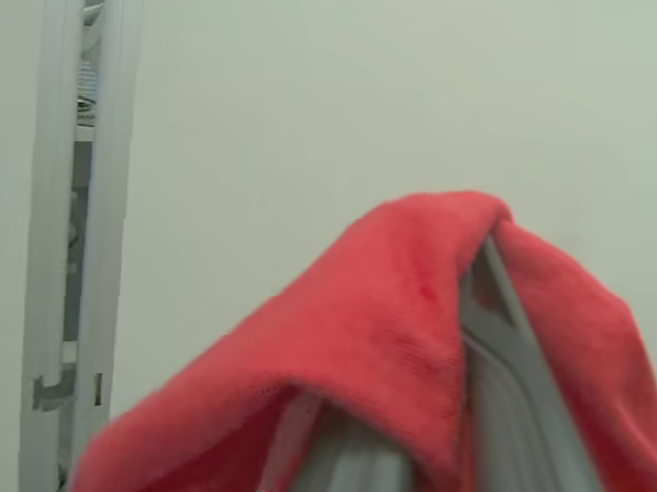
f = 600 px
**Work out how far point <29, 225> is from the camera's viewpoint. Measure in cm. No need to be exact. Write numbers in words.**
Sixty-three centimetres.

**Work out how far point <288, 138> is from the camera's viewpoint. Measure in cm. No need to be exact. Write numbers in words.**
Seventy-one centimetres.

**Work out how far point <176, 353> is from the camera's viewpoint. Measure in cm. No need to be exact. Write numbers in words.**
Seventy centimetres.

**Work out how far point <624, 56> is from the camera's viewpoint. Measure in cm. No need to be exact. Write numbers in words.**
Eighty-nine centimetres.

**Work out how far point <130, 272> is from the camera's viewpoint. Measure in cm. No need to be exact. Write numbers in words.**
Sixty-seven centimetres.

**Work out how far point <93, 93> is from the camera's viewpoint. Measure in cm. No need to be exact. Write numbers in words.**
Sixty-four centimetres.

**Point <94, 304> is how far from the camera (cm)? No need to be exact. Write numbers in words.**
Sixty-seven centimetres.

